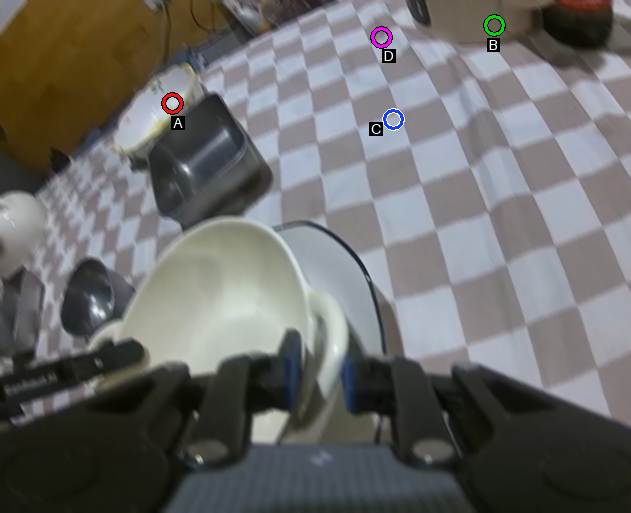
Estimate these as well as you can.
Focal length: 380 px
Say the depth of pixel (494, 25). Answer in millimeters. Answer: Roughly 268 mm
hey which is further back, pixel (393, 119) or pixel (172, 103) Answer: Pixel (172, 103)
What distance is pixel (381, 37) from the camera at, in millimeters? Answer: Roughly 351 mm
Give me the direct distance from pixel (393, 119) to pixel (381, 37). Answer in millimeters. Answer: Roughly 129 mm
